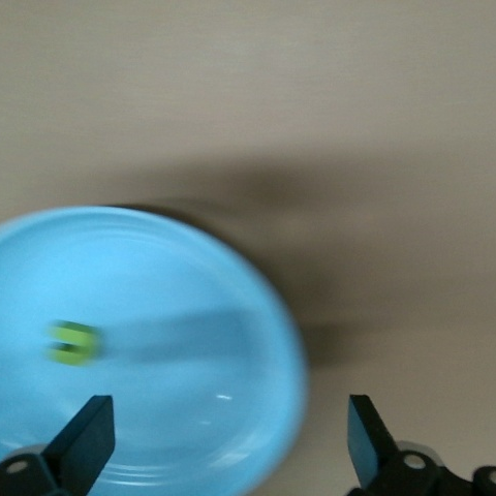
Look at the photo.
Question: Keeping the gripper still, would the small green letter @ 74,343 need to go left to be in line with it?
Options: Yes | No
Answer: No

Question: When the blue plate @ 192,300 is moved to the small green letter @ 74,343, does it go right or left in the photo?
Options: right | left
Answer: left

